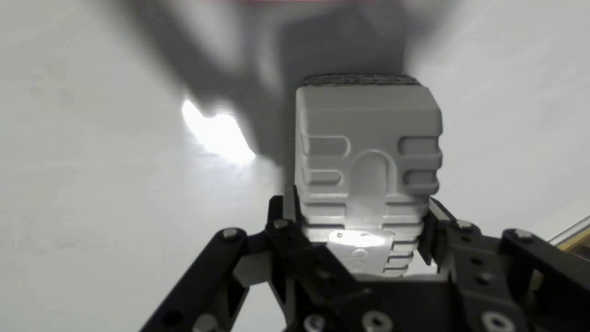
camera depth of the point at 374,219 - 5.6 in
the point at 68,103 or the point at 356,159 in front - the point at 356,159
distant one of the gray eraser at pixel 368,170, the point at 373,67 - the point at 373,67
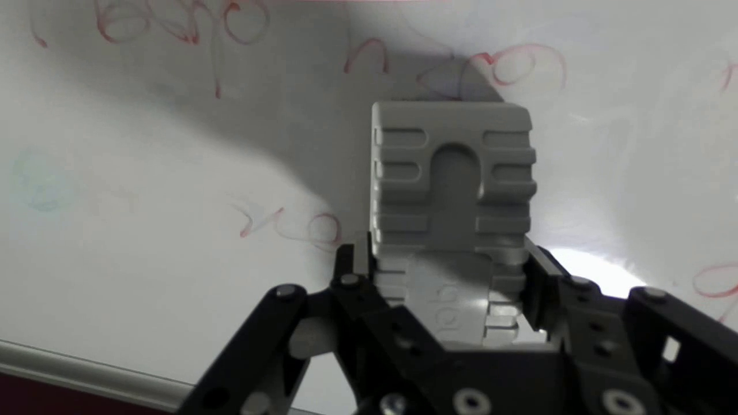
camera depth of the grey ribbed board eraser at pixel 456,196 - 5.6 in
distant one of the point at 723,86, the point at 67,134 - the point at 67,134
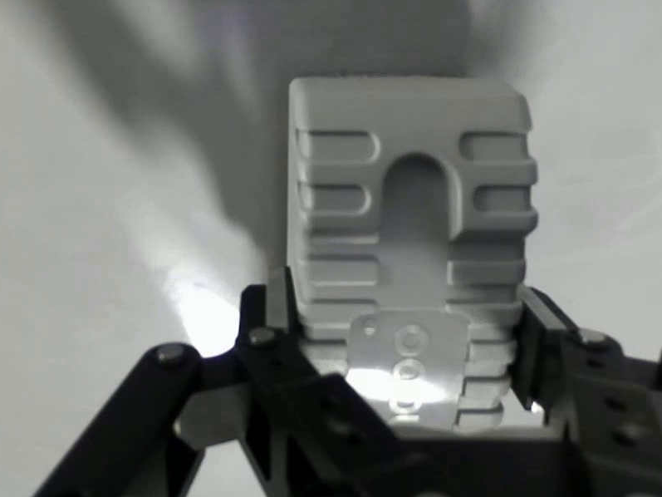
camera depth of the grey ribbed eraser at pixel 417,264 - 5.6 in
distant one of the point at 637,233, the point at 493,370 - the point at 637,233
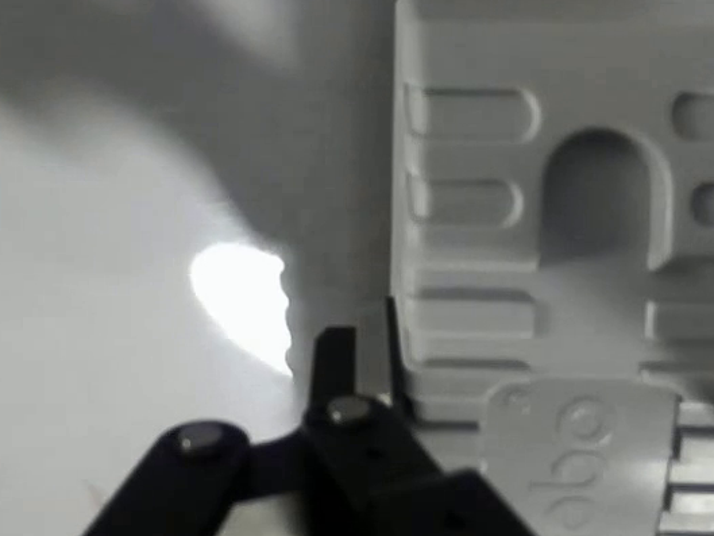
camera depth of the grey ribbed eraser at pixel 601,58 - 5.2 in
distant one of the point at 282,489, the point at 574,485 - the point at 574,485
